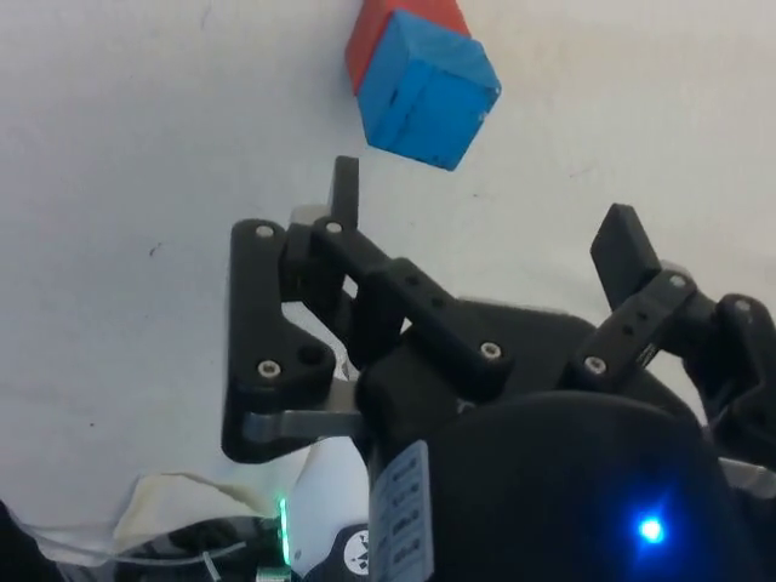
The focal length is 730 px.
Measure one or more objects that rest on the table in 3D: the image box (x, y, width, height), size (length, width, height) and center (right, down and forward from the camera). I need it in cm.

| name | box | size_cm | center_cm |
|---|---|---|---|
| blue cube | [358, 10, 143, 160] | [5.1, 5.0, 10.0] | [1.4, -11.8, 38.4] |

